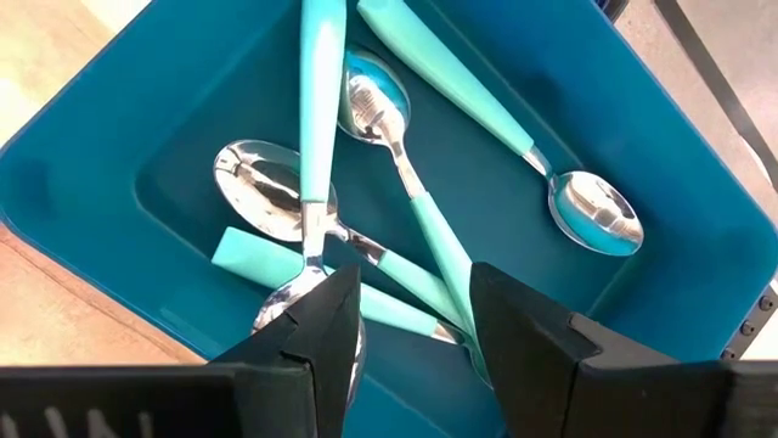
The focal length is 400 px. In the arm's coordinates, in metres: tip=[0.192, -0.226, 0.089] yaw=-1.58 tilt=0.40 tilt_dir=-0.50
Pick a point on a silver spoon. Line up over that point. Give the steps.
Silver spoon: pixel (258, 183)
Spot straight below the gripper: (374, 254)
Gap right in the picture ≈ -0.051 m
Gap up in the picture ≈ 0.032 m
Picture right, in the arm's axes = (cos(yaw), sin(yaw)) = (cos(-1.58), sin(-1.58)) = (-0.009, -1.000)
Picture up, in the arm's axes = (-sin(yaw), cos(yaw)) = (1.000, -0.009)
Move = gap right × picture right + gap up × picture up = -0.051 × (-0.009, -1.000) + 0.032 × (1.000, -0.009) = (0.032, 0.051) m
Goal = tip + move = (0.192, -0.226) + (0.032, 0.051) = (0.224, -0.175) m
Distance to move = √(0.032² + 0.051²) = 0.060 m
Lined up to begin with (within 0.02 m)? 0.060 ≥ 0.02, so no
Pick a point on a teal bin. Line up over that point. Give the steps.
Teal bin: pixel (112, 201)
Spot straight below the gripper: (374, 254)
Gap right in the picture ≈ -0.112 m
Gap up in the picture ≈ 0.024 m
Picture right, in the arm's axes = (cos(yaw), sin(yaw)) = (cos(-1.58), sin(-1.58)) = (-0.009, -1.000)
Picture up, in the arm's axes = (-sin(yaw), cos(yaw)) = (1.000, -0.009)
Move = gap right × picture right + gap up × picture up = -0.112 × (-0.009, -1.000) + 0.024 × (1.000, -0.009) = (0.025, 0.112) m
Goal = tip + move = (0.192, -0.226) + (0.025, 0.112) = (0.217, -0.114) m
Distance to move = √(0.025² + 0.112²) = 0.115 m
Lined up to begin with (within 0.02 m)? 0.115 ≥ 0.02, so no
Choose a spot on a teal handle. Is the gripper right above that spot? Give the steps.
Teal handle: pixel (411, 41)
Spot straight below the gripper: (374, 254)
Gap right in the picture ≈ 0.014 m
Gap up in the picture ≈ 0.097 m
Picture right, in the arm's axes = (cos(yaw), sin(yaw)) = (cos(-1.58), sin(-1.58)) = (-0.009, -1.000)
Picture up, in the arm's axes = (-sin(yaw), cos(yaw)) = (1.000, -0.009)
Move = gap right × picture right + gap up × picture up = 0.014 × (-0.009, -1.000) + 0.097 × (1.000, -0.009) = (0.097, -0.015) m
Goal = tip + move = (0.192, -0.226) + (0.097, -0.015) = (0.289, -0.241) m
Distance to move = √(0.097² + (-0.015)²) = 0.098 m
Lined up (within 0.02 m)? 0.098 ≥ 0.02, so no
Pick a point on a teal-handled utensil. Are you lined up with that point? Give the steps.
Teal-handled utensil: pixel (592, 213)
Spot straight below the gripper: (374, 254)
Gap right in the picture ≈ 0.118 m
Gap up in the picture ≈ 0.020 m
Picture right, in the arm's axes = (cos(yaw), sin(yaw)) = (cos(-1.58), sin(-1.58)) = (-0.009, -1.000)
Picture up, in the arm's axes = (-sin(yaw), cos(yaw)) = (1.000, -0.009)
Move = gap right × picture right + gap up × picture up = 0.118 × (-0.009, -1.000) + 0.020 × (1.000, -0.009) = (0.019, -0.118) m
Goal = tip + move = (0.192, -0.226) + (0.019, -0.118) = (0.211, -0.344) m
Distance to move = √(0.019² + (-0.118)²) = 0.120 m
Lined up (within 0.02 m)? 0.120 ≥ 0.02, so no
